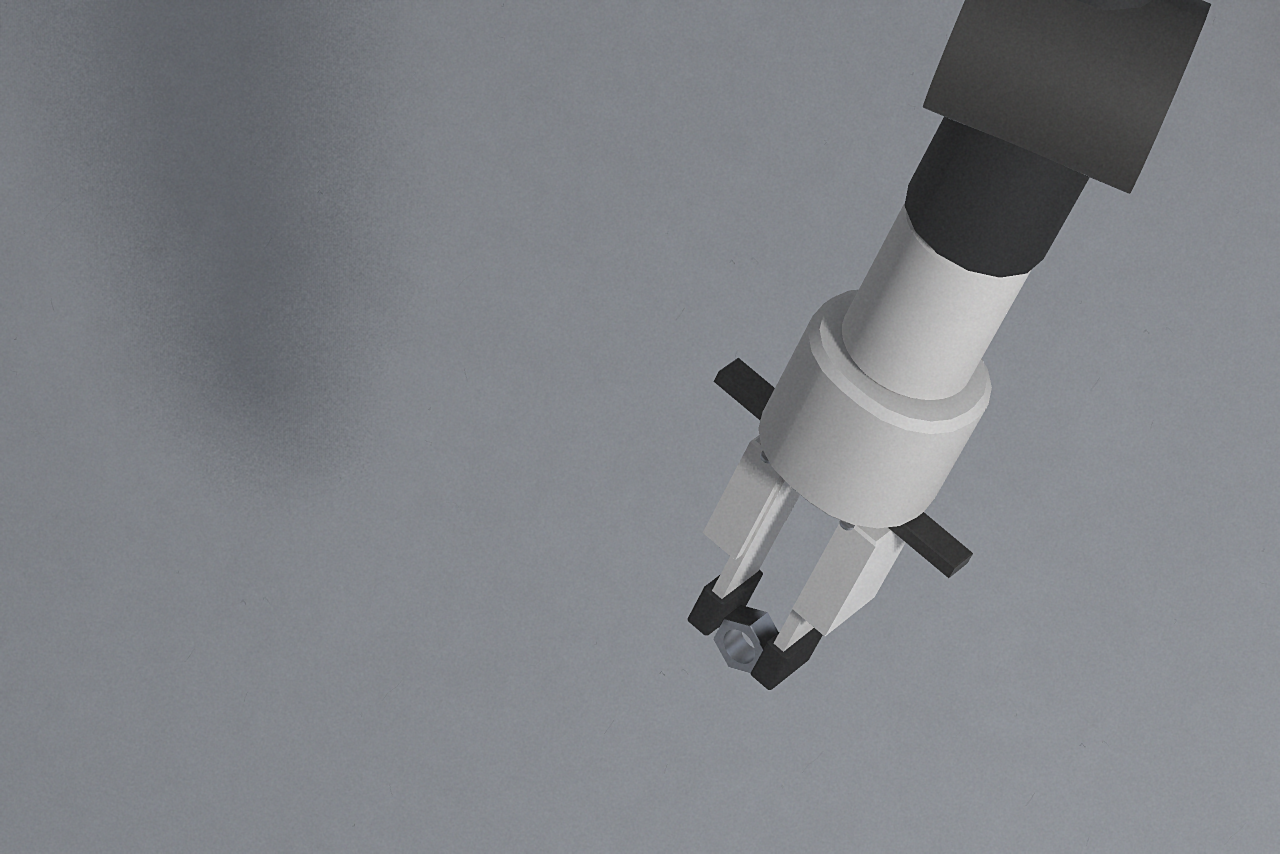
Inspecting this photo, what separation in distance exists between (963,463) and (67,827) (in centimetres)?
40.3

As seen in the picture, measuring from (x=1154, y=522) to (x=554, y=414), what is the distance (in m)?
0.256

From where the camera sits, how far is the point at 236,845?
5.797 ft

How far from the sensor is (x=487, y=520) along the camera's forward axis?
1789mm

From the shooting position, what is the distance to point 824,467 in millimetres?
1346

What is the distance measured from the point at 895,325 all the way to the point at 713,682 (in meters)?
0.488

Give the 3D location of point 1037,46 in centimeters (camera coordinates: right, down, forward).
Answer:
(11.4, -11.0, 122.9)

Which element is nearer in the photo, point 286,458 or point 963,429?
point 963,429

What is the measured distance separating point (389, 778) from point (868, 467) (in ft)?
1.593

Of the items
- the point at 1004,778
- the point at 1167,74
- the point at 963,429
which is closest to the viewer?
the point at 1167,74

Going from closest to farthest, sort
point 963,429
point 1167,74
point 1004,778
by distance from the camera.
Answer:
1. point 1167,74
2. point 963,429
3. point 1004,778

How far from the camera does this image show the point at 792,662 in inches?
56.13

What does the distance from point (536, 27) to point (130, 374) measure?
22.7cm

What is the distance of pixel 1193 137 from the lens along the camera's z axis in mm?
1817

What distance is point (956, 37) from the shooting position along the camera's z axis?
123.2cm

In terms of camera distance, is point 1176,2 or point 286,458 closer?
point 1176,2

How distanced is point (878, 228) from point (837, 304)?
18.21 inches

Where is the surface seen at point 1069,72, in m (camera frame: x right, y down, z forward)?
(0.124, -0.102, 1.229)

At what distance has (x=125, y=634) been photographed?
1.781 metres

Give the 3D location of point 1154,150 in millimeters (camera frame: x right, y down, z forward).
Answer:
(219, -118, 1816)

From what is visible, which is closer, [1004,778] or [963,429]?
[963,429]

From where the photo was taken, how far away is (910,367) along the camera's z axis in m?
1.319

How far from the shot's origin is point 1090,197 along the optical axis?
1.812m
